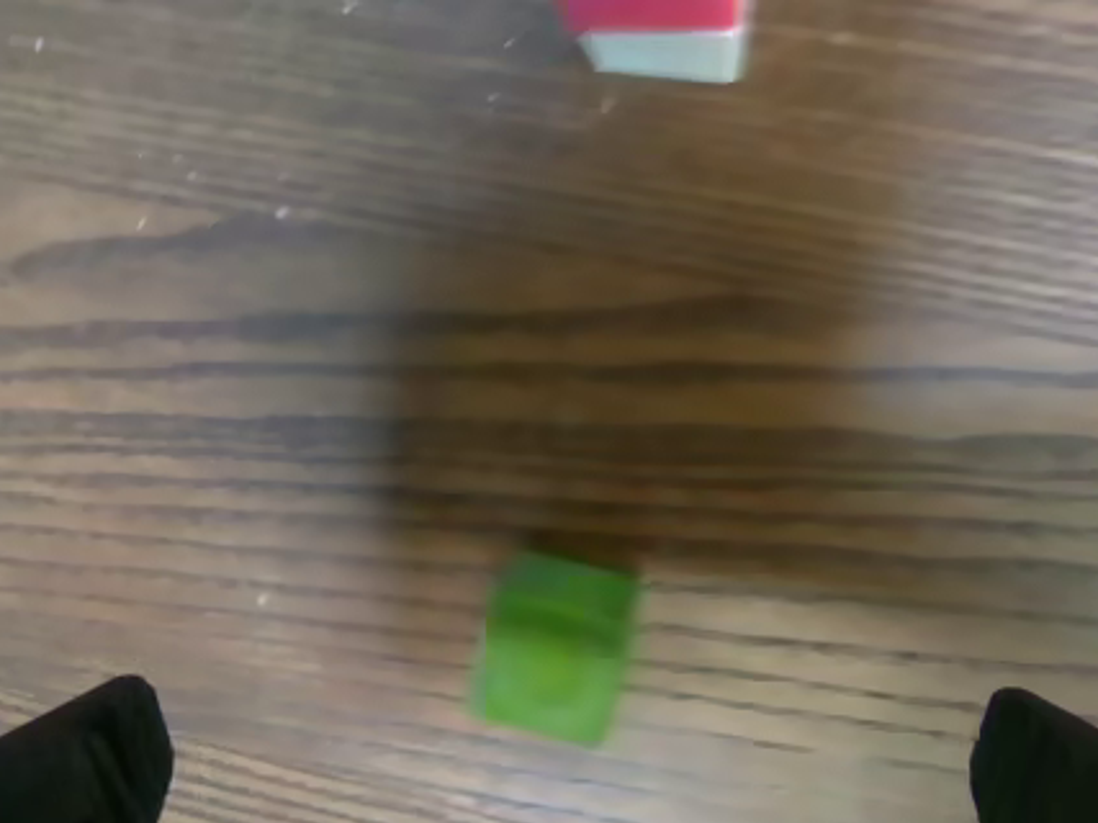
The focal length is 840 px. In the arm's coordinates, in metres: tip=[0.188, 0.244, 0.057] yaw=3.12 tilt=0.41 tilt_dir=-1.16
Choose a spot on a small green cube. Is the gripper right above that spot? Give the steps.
Small green cube: pixel (556, 641)
Going straight down, the gripper lands at: (626, 596)
Gap right in the image ~ -0.011 m
Gap up in the image ~ -0.006 m
Image right, in the arm's axes = (cos(yaw), sin(yaw)) = (cos(3.12), sin(3.12)) = (-1.000, 0.022)
Image up, in the arm's axes = (-sin(yaw), cos(yaw)) = (-0.022, -1.000)
Move = gap right * image right + gap up * image up = -0.011 * (-1.000, 0.022) + (-0.006) * (-0.022, -1.000) = (0.011, 0.006) m
Goal = tip + move = (0.188, 0.244) + (0.011, 0.006) = (0.199, 0.250) m
Distance to move = sqrt(0.011**2 + 0.006**2) = 0.013 m
Lined up (within 0.02 m)? 0.013 < 0.02, so yes
